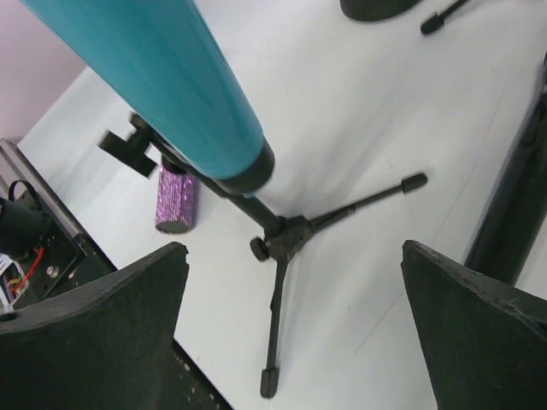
Between the purple glitter microphone located at [177, 201] and the small tripod stand located at [285, 235], the one closer to the camera is the small tripod stand.
In the comparison between the surface at [55, 232] and the turquoise microphone located at [169, 77], the closer to the camera is the turquoise microphone located at [169, 77].
The camera is separated from the surface at [204, 278] by 0.362 m.
The purple glitter microphone located at [177, 201] and the turquoise microphone located at [169, 77] are 0.292 m apart.
The camera is separated from the surface at [532, 374] by 0.065 m.
The small tripod stand located at [285, 235] and the surface at [28, 29] sit about 0.650 m from each other.
Ranking the surface at [28, 29] and the surface at [91, 371] by depth, the farther comes out as the surface at [28, 29].
